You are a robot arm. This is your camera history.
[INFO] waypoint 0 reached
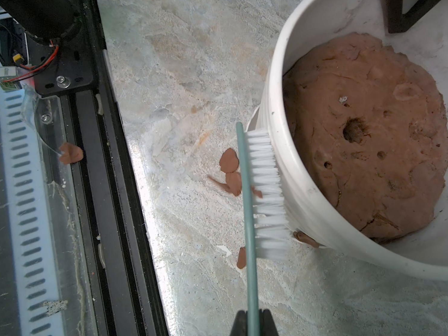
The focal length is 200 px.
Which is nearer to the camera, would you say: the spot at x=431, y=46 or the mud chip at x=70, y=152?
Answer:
The spot at x=431, y=46
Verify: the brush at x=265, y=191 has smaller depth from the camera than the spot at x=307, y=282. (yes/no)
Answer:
Yes
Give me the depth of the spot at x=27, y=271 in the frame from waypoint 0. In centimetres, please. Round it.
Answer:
26 centimeters
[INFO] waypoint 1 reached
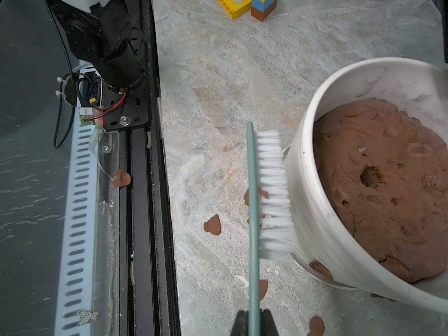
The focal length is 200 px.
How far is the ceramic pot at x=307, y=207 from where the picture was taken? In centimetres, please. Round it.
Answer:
13 centimeters
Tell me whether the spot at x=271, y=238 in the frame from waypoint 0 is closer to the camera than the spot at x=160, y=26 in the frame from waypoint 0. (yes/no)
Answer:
Yes
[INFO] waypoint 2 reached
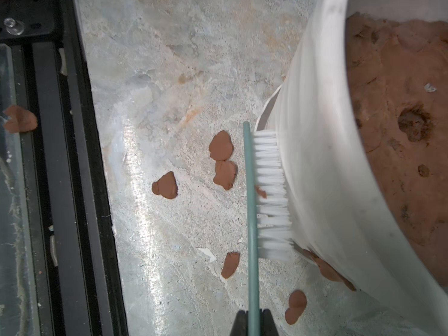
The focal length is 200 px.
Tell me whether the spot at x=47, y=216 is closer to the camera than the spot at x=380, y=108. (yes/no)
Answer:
No
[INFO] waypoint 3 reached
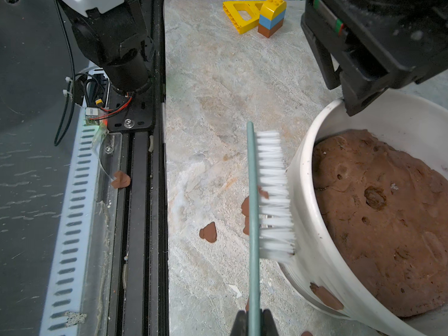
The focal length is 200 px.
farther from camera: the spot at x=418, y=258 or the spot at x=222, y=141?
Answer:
The spot at x=222, y=141
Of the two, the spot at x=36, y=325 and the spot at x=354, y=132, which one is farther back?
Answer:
The spot at x=36, y=325
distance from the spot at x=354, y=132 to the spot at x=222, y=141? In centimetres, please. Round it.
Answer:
20 centimeters
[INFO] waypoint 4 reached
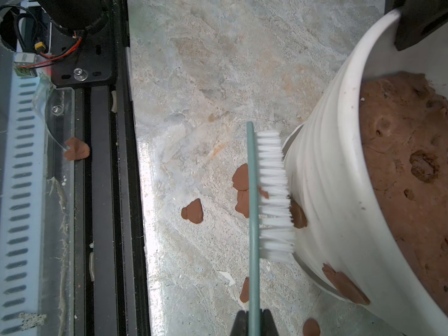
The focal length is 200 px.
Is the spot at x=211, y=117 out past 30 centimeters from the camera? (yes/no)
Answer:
No
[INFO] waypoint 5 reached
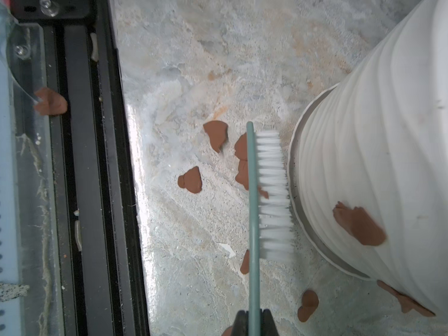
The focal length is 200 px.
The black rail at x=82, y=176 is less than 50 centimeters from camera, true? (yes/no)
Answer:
Yes
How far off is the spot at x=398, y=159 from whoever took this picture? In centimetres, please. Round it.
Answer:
7 centimeters
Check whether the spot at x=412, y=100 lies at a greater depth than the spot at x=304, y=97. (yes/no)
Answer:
No
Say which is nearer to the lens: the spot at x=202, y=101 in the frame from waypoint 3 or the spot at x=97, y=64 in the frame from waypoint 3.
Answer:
The spot at x=97, y=64 in the frame from waypoint 3
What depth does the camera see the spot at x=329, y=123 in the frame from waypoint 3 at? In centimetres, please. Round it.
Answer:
16 centimeters
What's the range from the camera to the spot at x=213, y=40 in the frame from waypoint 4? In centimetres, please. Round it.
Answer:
27 centimeters
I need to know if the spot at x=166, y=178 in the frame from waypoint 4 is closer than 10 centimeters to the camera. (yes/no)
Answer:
No
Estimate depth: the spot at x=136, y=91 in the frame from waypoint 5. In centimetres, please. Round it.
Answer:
22 centimeters
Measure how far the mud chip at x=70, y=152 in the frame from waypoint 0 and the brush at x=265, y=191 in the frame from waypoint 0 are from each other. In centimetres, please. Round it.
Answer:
27 centimeters
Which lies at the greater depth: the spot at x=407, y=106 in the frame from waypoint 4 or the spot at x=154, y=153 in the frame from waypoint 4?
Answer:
The spot at x=154, y=153 in the frame from waypoint 4
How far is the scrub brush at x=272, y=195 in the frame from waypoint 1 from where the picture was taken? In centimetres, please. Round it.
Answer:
10 centimeters
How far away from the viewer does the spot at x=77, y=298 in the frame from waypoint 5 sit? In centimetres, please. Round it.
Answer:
21 centimeters
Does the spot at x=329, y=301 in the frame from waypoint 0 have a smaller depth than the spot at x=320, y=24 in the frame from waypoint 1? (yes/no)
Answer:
Yes
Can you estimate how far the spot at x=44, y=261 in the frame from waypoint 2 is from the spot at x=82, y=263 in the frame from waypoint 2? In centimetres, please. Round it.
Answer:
3 centimeters
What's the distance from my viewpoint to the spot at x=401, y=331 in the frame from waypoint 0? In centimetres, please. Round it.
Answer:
24 centimeters
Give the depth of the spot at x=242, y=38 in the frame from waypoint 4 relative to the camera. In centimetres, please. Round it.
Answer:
27 centimeters
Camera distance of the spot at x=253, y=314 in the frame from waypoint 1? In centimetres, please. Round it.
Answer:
7 centimeters
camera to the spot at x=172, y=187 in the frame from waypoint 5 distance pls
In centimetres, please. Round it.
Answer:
22 centimeters
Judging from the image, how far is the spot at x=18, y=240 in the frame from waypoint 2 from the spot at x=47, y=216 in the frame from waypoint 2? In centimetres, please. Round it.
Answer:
3 centimeters
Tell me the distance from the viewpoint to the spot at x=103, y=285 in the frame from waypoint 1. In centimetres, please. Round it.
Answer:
28 centimeters
